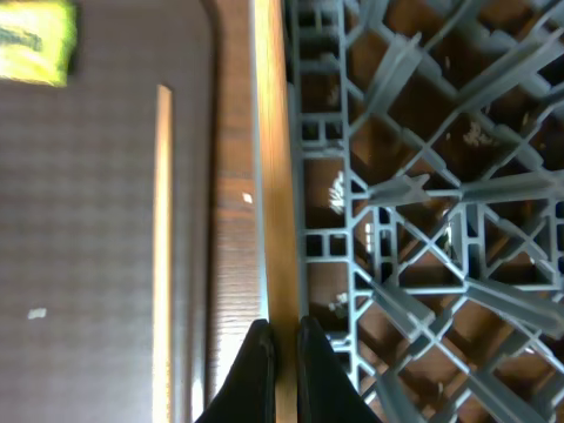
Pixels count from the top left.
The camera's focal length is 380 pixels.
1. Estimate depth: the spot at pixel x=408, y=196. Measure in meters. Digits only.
0.152
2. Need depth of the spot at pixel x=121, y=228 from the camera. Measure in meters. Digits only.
0.239
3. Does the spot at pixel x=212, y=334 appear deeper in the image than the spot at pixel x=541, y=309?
Yep
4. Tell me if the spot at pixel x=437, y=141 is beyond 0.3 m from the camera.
Nope
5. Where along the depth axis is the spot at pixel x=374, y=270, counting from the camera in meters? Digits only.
0.217
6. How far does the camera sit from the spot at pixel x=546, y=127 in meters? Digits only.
0.220
